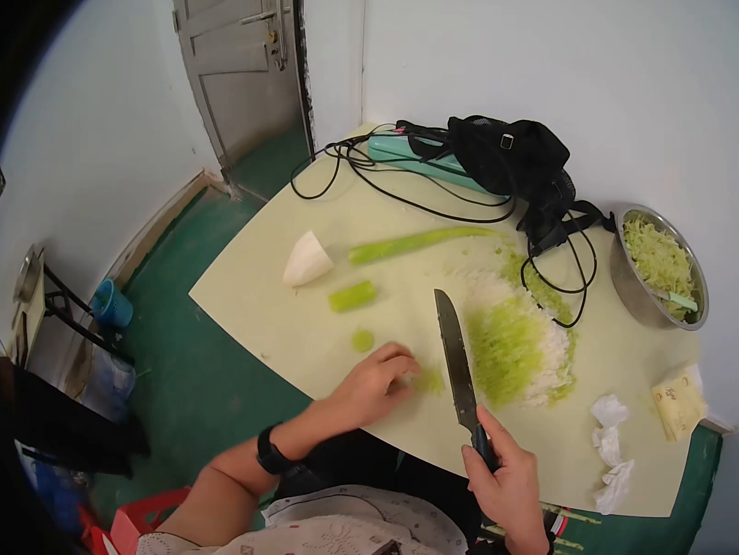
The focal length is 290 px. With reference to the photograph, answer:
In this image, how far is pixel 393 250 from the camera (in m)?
0.442

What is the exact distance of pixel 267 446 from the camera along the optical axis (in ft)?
0.909

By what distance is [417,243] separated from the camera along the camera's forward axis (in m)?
0.452

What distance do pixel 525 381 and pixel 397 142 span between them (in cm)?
49.3

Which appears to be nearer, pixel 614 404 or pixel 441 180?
pixel 614 404

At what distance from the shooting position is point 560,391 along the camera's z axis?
31.0 centimetres

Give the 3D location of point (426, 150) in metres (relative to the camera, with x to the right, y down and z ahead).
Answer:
(0.106, -0.250, 0.513)

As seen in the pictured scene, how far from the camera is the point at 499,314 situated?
35.2 centimetres

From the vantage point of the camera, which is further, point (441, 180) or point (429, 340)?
point (441, 180)

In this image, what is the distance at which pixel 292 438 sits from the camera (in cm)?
27.3

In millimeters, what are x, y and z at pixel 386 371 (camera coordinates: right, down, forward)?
(16, 100, 292)

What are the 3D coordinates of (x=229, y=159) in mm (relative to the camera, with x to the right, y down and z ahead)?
(-791, -631, 1322)

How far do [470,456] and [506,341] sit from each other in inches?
6.65

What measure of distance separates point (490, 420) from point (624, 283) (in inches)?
14.45

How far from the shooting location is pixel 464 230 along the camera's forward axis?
18.61 inches

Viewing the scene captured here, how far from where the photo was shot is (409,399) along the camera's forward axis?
1.116 feet

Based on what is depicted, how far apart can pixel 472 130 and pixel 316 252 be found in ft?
0.915

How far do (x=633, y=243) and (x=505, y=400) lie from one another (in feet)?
1.347

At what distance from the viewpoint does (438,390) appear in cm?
33.9

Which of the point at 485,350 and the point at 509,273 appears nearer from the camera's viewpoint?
the point at 485,350

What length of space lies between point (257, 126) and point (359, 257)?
0.876 m
